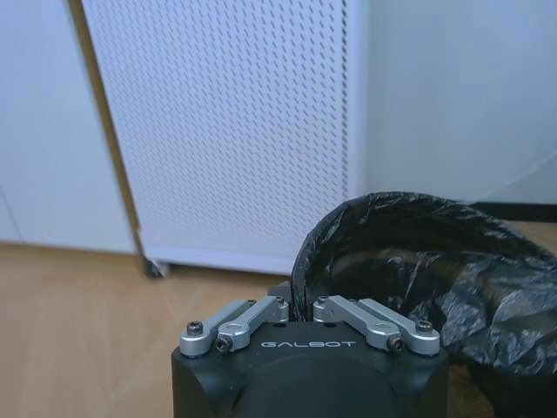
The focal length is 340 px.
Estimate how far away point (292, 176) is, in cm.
70.0
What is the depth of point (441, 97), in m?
1.002
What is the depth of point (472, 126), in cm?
100.9
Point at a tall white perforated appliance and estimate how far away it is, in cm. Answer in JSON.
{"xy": [237, 96], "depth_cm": 66.6}
